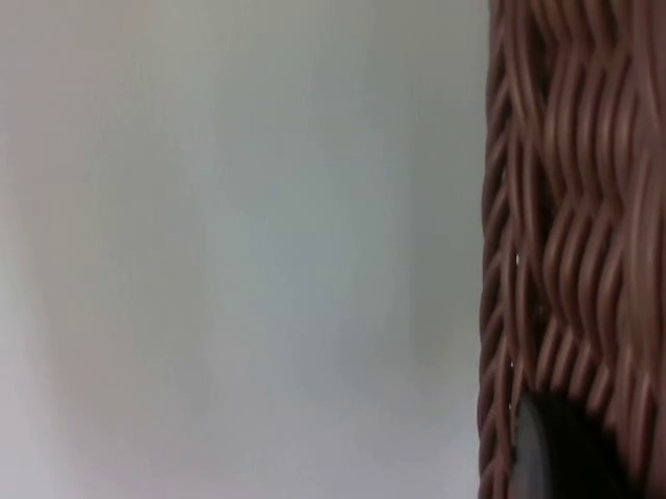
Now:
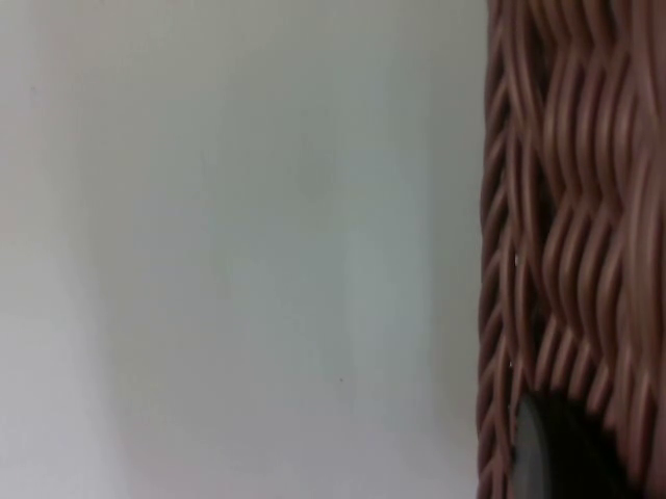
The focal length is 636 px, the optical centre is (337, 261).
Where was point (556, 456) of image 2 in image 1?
on the gripper
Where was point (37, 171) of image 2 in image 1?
out of view
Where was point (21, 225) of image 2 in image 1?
out of view
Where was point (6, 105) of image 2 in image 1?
out of view
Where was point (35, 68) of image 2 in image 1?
out of view
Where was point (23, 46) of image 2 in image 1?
out of view
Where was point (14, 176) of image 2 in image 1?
out of view
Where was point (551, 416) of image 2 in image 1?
on the gripper
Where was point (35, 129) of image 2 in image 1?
out of view
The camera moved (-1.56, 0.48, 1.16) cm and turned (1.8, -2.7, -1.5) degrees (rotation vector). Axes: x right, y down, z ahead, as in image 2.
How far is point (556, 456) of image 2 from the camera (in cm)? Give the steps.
In image 1: it moves with the camera, so can't triangulate
Estimated depth ≈ 8.5 cm
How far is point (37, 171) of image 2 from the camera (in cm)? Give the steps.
In image 1: out of view, so can't triangulate
Estimated depth ≈ 17.5 cm
